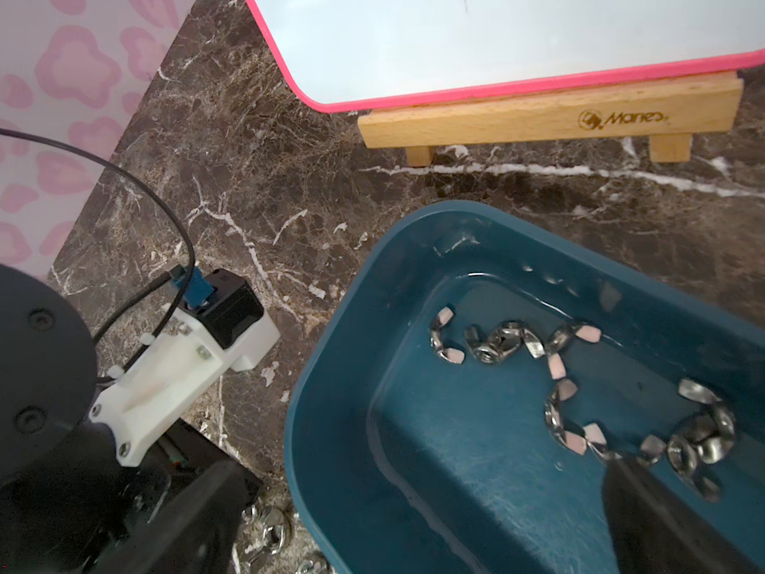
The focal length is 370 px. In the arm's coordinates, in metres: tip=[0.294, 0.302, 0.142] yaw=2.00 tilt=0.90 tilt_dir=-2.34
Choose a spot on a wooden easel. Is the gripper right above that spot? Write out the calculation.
Wooden easel: at (545, 116)
Where the gripper would land: (514, 453)
Offset right in the image ≈ 0.040 m
Offset up in the image ≈ 0.148 m
Image right, in the arm's axes = (cos(yaw), sin(yaw)) = (cos(2.00), sin(2.00)) = (-0.416, 0.909)
Image up, in the arm's axes = (-sin(yaw), cos(yaw)) = (-0.909, -0.416)
Move = offset right × image right + offset up × image up = 0.040 × (-0.416, 0.909) + 0.148 × (-0.909, -0.416) = (-0.151, -0.025) m
New position = tip + move = (0.294, 0.302) + (-0.151, -0.025) = (0.143, 0.277) m
Distance to move = √((-0.151)² + (-0.025)²) = 0.153 m
Lined up (within 0.02 m)? 0.153 ≥ 0.02, so no
